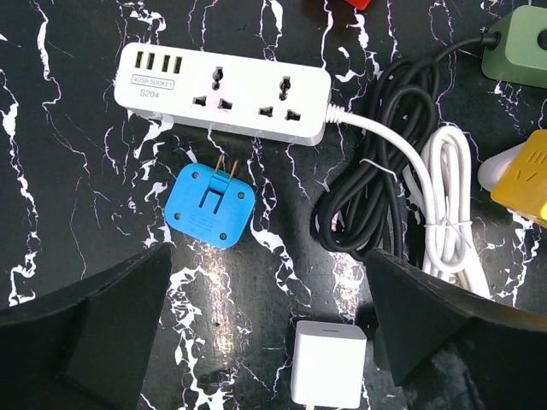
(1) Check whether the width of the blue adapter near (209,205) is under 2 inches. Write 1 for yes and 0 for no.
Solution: 0
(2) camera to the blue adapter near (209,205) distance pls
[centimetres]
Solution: 26.6 centimetres.
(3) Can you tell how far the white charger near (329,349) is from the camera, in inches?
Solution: 10.0 inches.
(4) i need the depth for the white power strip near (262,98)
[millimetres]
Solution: 232 millimetres.
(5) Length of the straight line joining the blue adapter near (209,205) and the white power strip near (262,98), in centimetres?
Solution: 9.2 centimetres.
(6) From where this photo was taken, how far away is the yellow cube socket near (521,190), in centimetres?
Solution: 22.2 centimetres.
